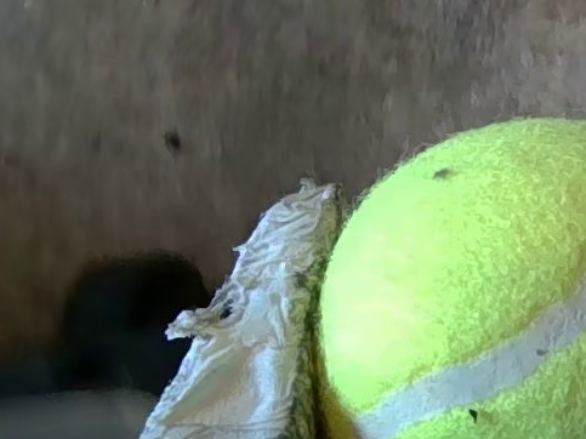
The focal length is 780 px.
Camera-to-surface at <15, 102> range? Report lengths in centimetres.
67.4 cm
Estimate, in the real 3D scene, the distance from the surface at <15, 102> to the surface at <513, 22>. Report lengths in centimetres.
39.2 cm
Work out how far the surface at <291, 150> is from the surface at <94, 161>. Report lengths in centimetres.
16.3 cm
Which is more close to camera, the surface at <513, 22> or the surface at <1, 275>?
the surface at <513, 22>
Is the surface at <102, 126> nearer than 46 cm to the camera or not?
no
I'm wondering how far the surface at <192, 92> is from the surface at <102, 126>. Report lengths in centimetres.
8.1 cm
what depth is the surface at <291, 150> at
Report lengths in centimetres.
61.7 cm
